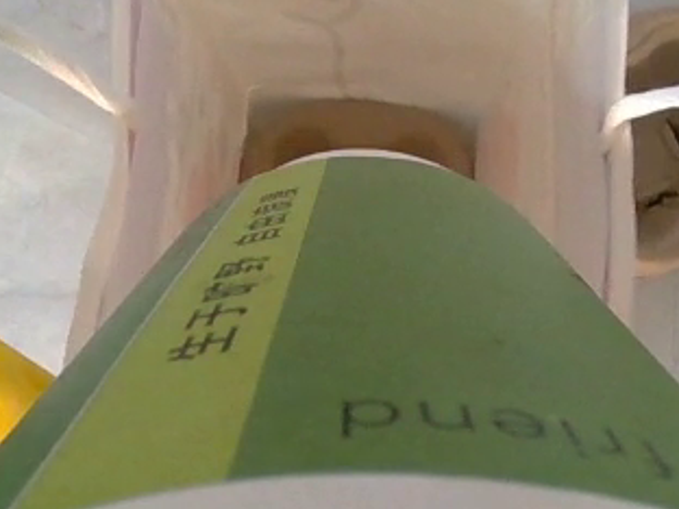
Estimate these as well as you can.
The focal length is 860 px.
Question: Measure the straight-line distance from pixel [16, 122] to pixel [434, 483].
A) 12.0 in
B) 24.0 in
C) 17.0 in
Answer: C

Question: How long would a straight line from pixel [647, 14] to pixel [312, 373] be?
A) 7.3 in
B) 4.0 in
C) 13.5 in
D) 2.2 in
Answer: C

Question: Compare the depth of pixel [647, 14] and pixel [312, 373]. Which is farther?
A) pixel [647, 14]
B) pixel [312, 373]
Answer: A

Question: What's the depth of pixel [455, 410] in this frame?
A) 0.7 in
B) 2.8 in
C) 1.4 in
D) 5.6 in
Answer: B

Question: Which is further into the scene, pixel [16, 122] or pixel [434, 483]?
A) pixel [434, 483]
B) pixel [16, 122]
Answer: B

